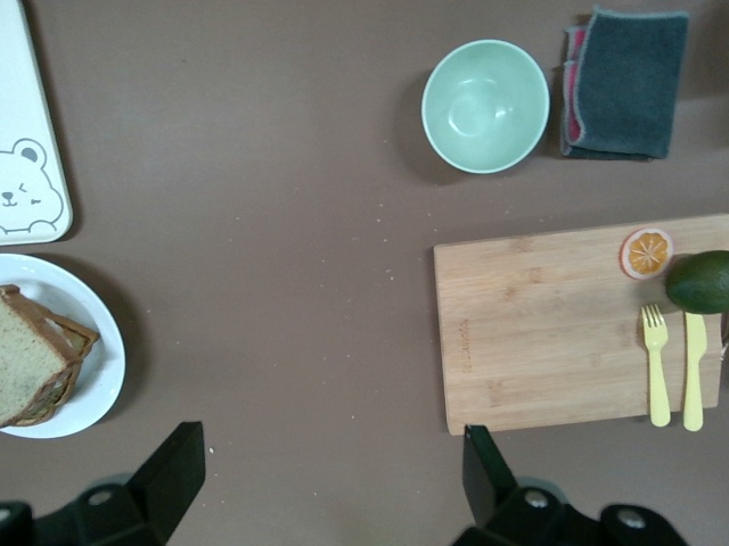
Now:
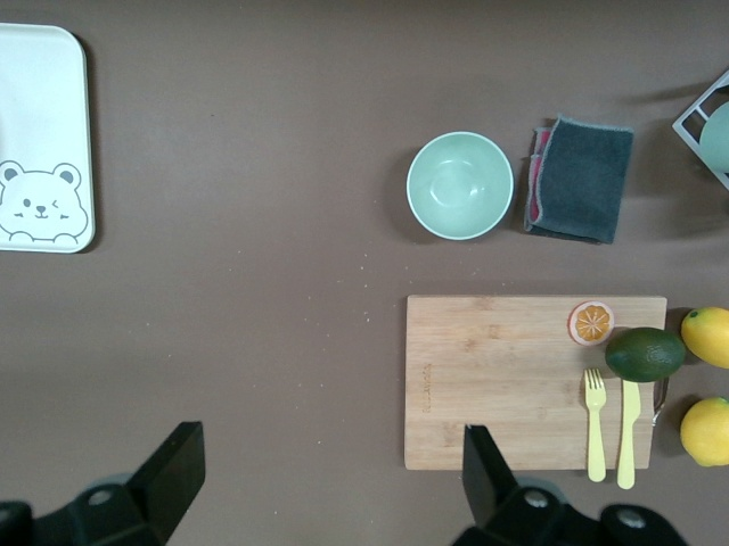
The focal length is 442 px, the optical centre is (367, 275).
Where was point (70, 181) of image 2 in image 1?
[34, 159]
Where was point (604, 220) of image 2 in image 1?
[656, 130]
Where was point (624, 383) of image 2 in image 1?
[687, 317]
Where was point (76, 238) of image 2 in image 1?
[54, 224]
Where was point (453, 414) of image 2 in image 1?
[497, 371]
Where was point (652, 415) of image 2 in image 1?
[720, 348]
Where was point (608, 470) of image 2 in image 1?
[673, 413]
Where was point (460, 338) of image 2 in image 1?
[498, 287]
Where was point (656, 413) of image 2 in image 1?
[724, 346]
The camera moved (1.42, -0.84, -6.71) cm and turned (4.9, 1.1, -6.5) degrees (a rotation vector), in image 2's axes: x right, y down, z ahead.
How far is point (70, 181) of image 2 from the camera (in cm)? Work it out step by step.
Same point in image 1: (34, 159)
Lens distortion: small
Without the rotation = (34, 159) rotated by (-4.9, -1.1, 6.5) degrees = (41, 160)
Parallax in x = 41 - 70 = -29 px
Pixels from centre = 41 - 367 = -326 px
Depth = (focal length * move right - pixels from centre * move ahead) / parallax = (442 * 1.42 - (-326) * (-6.71)) / (-29) = (627.64 - 2187.46) / (-29) = -1559.82 / (-29) = 53.8 cm
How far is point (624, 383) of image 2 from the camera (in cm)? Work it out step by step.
Same point in image 1: (687, 317)
Lens distortion: small
Without the rotation = (687, 317) rotated by (-4.9, -1.1, 6.5) degrees = (670, 390)
Parallax in x = 670 - 624 = 46 px
Pixels from centre = 670 - 367 = 303 px
Depth = (focal length * move right - pixels from centre * move ahead) / parallax = (442 * 1.42 - 303 * (-6.71)) / 46 = (627.64 - (-2033.13)) / 46 = 2660.77 / 46 = 57.8 cm
